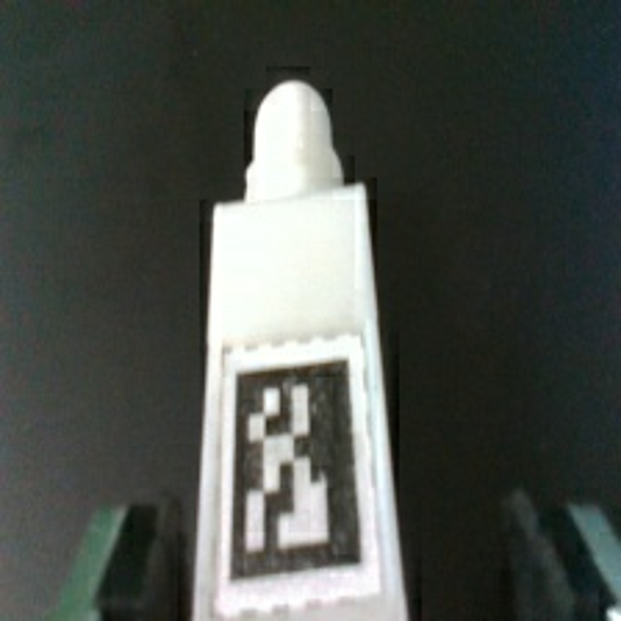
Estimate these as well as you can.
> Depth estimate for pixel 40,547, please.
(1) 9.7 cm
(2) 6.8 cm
1
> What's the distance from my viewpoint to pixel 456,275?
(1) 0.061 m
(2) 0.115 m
2
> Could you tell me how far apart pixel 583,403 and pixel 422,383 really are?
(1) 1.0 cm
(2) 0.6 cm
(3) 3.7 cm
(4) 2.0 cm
3
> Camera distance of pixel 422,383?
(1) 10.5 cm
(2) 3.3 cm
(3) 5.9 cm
1
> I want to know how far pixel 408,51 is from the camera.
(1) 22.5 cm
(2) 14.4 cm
2
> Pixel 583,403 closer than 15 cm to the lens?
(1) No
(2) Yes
2
